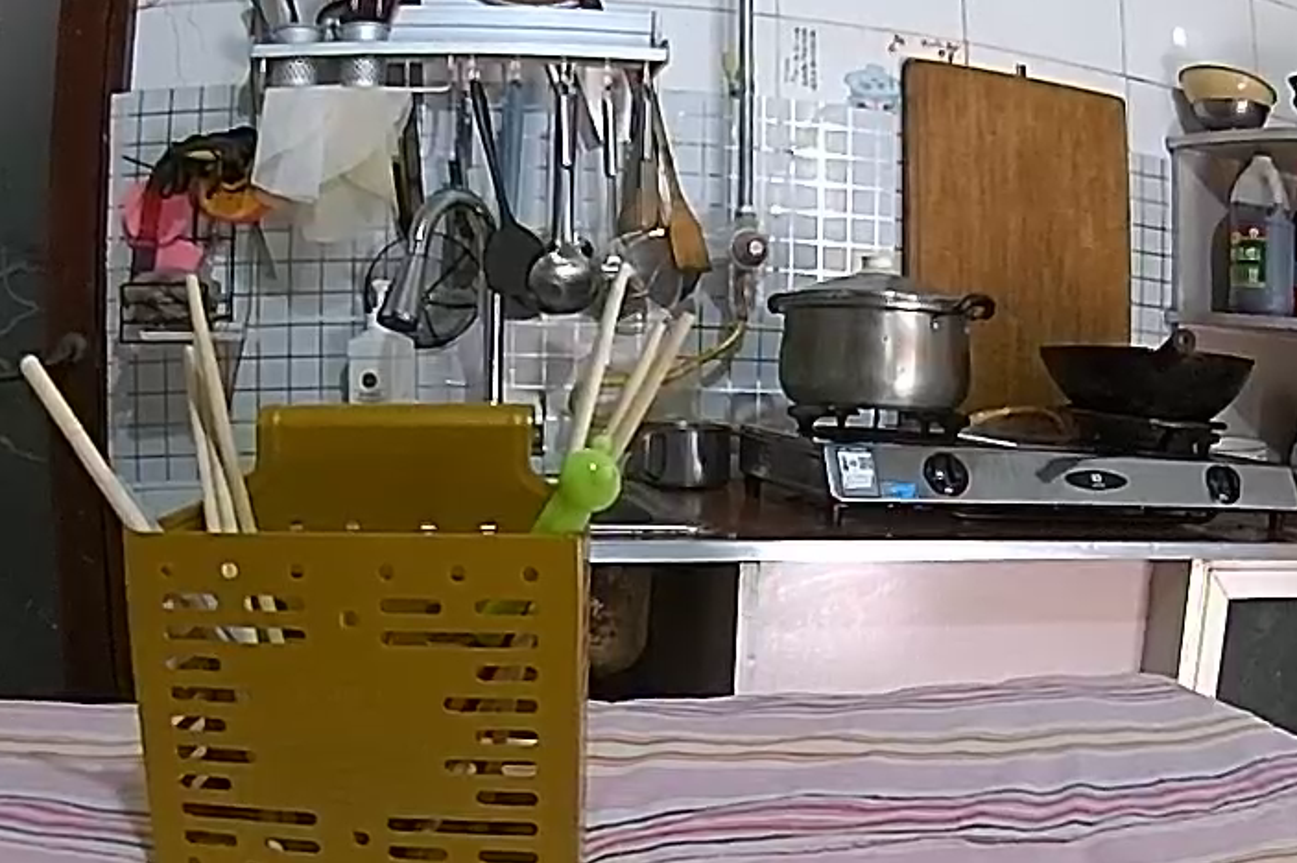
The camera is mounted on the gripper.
Q1. Compared with the left side of the image, does the right side show less or more of the dark wok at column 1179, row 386?
A1. More.

Q2. To blur out the dark wok for privacy, which half of the image should I blur, left or right?
A2. Right.

Q3. Seen through the front of a slide of this image, which side holds the pot at column 862, row 336, right or left?
A3. Right.

Q4. Splitting the image down the middle, would the left piece hold more or less of the pot at column 862, row 336 than the right piece?
A4. Less.

